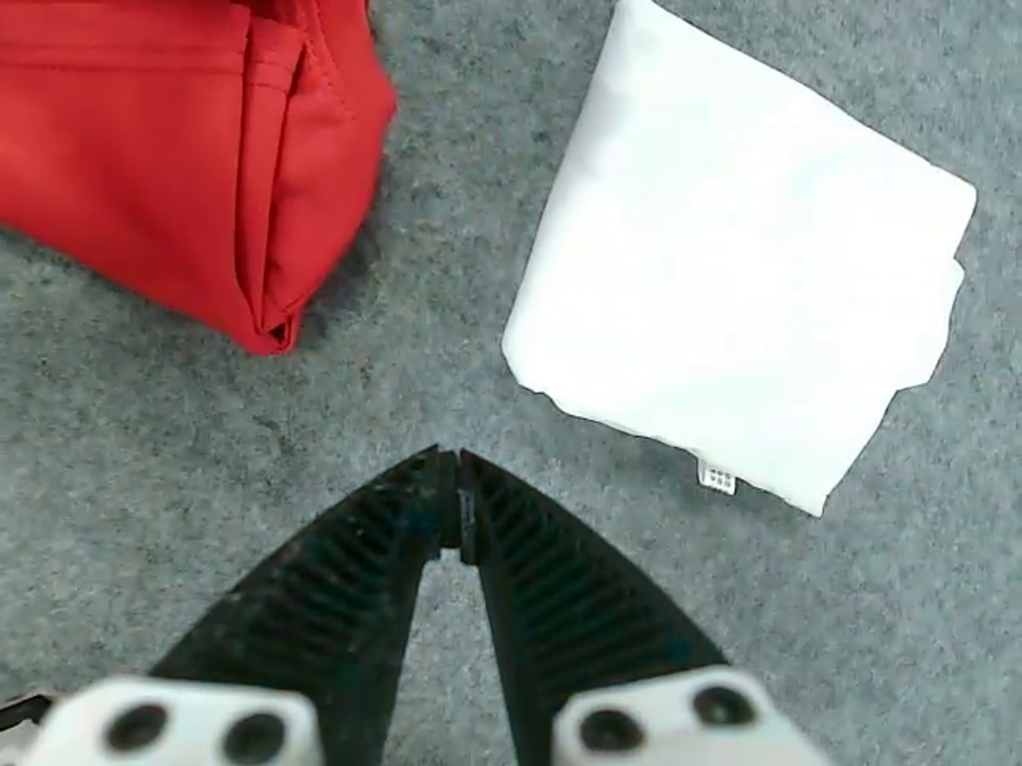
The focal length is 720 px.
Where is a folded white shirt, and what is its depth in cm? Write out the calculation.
Position in the image: (743, 280)
Opposite edges: (669, 445), (815, 92)
Apparent size = √((815 − 669)² + (445 − 92)²) = 382 px
Real size ≈ 13.7 cm
Depth = focal length × real size / apparent size = 720 × 13.7 / 382 = 25.8 cm
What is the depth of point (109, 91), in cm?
19.8
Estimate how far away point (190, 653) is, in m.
0.083
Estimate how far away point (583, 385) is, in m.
0.238
